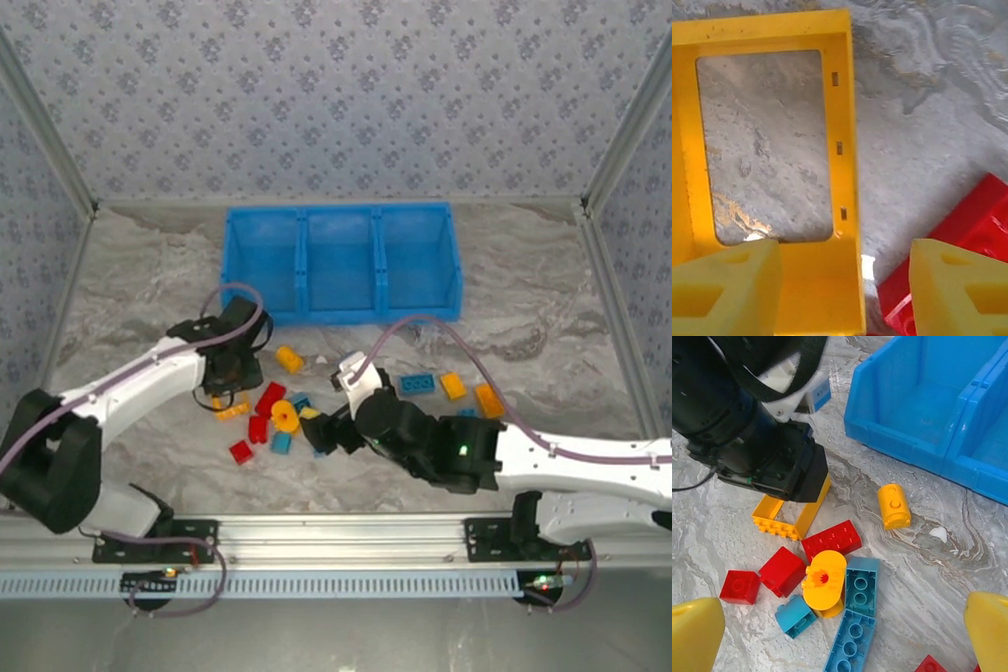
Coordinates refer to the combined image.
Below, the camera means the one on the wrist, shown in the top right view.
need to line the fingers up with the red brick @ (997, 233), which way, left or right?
I'd say right.
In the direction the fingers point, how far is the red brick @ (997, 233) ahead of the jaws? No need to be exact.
The red brick @ (997, 233): 3 centimeters.
